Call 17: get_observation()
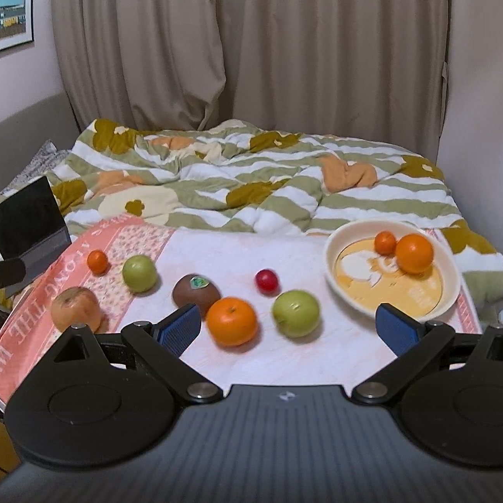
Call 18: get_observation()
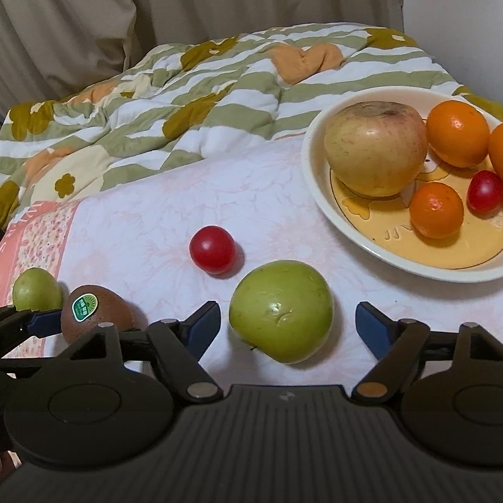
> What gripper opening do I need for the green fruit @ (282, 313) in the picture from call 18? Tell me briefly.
I'd put it at 0.047 m.
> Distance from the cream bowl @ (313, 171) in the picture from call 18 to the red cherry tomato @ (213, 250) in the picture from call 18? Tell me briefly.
roughly 0.085 m
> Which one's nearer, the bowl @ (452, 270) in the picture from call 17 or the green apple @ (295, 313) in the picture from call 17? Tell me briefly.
Closer: the green apple
